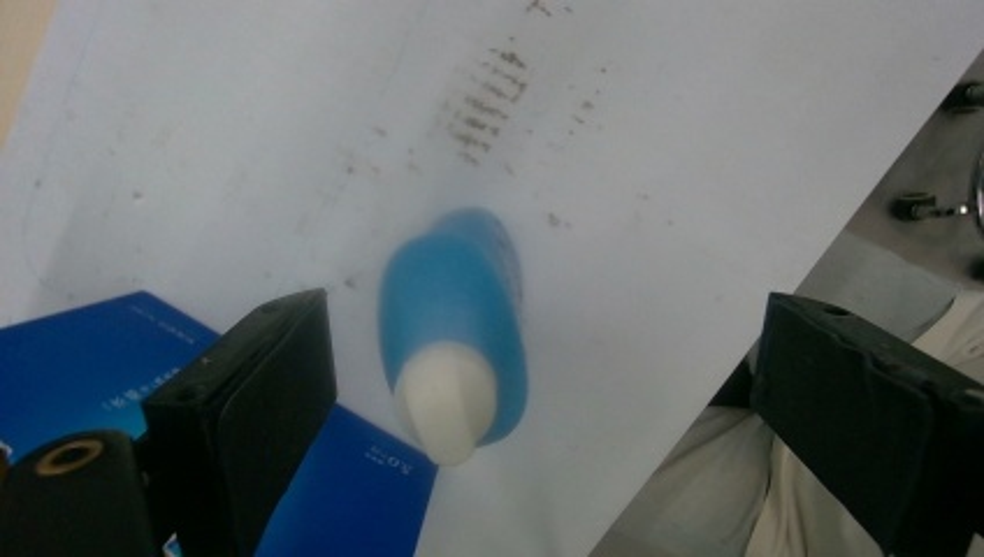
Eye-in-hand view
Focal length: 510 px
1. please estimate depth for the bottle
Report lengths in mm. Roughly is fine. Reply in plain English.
The camera is 181 millimetres from the bottle.
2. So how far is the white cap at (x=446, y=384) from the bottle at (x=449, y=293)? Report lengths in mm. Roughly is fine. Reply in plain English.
About 38 millimetres apart.
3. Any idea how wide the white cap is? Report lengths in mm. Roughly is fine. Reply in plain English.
30 millimetres
